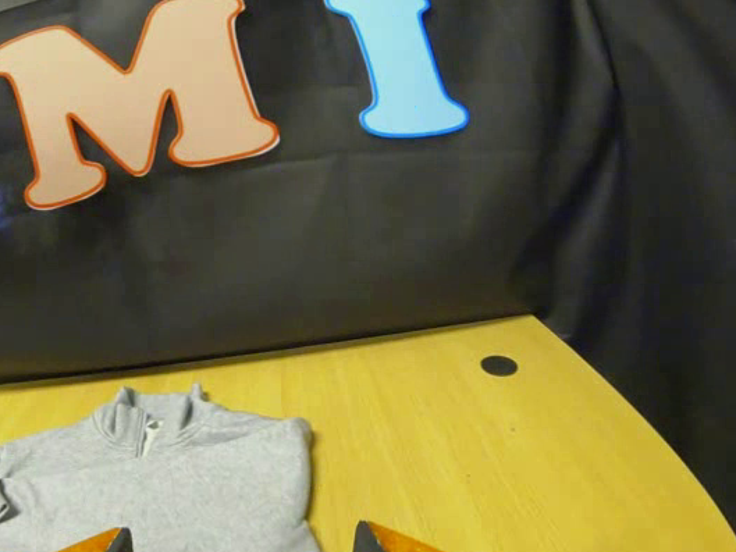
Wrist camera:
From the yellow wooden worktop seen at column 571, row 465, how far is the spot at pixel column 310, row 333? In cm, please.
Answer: 44.5 centimeters
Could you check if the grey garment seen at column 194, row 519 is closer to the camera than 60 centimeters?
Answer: Yes
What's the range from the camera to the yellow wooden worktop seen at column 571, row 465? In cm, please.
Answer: 43.2 centimeters
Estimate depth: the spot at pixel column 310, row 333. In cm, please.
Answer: 69.6 centimeters
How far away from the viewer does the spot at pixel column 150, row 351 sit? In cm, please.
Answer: 63.0 centimeters
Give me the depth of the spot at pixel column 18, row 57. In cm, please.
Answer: 44.2 centimeters
